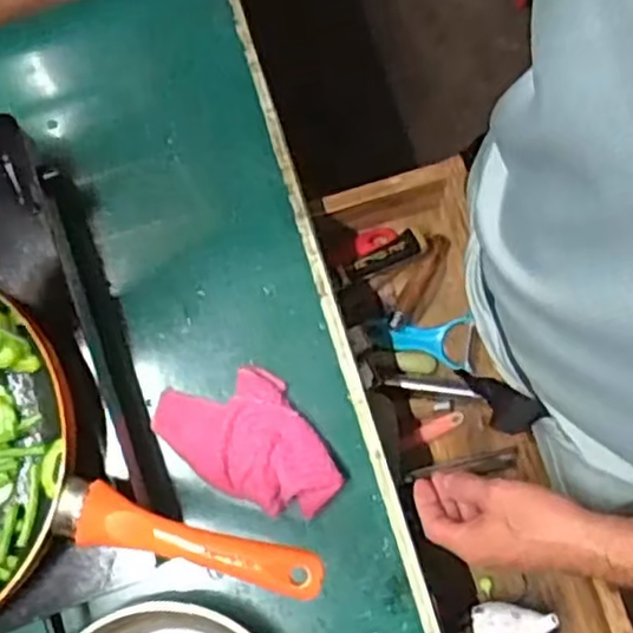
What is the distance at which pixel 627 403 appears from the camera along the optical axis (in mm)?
356

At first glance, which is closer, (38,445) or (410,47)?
(38,445)

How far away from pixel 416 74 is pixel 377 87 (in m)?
0.09

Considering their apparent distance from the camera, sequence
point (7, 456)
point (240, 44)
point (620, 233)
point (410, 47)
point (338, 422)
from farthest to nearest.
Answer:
1. point (410, 47)
2. point (240, 44)
3. point (338, 422)
4. point (7, 456)
5. point (620, 233)

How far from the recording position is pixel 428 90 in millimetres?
1577

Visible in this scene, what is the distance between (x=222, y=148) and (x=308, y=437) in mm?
288

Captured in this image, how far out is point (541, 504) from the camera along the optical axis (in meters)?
0.54

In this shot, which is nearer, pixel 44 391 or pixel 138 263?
pixel 44 391

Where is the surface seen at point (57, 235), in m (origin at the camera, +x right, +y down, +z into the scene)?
(-0.216, -0.068, 0.648)

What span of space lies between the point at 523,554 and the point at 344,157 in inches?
43.78

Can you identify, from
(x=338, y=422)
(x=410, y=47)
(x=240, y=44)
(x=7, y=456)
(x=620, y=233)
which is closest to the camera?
(x=620, y=233)

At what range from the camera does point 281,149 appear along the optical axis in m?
0.71

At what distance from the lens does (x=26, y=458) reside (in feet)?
1.92

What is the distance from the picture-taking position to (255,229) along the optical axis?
712 mm

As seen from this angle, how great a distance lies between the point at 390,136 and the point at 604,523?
1.16 metres

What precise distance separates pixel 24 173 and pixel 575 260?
1.517 feet

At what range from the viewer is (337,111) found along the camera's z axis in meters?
1.53

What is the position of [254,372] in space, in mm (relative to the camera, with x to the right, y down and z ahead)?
(-52, 47, 655)

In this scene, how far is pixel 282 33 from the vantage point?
4.870ft

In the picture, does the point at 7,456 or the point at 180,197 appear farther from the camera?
the point at 180,197

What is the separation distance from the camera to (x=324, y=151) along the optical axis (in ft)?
4.96

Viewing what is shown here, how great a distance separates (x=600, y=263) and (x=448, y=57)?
53.28 inches

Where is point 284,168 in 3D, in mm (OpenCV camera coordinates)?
(-30, -136, 706)
